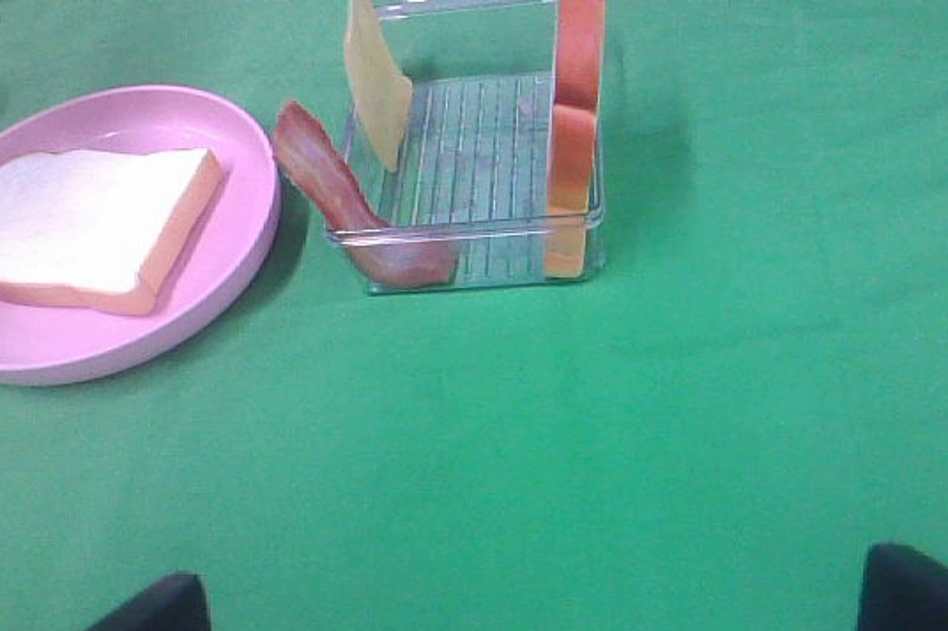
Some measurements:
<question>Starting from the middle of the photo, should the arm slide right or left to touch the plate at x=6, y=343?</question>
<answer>left</answer>
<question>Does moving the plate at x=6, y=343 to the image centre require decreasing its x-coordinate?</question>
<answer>no</answer>
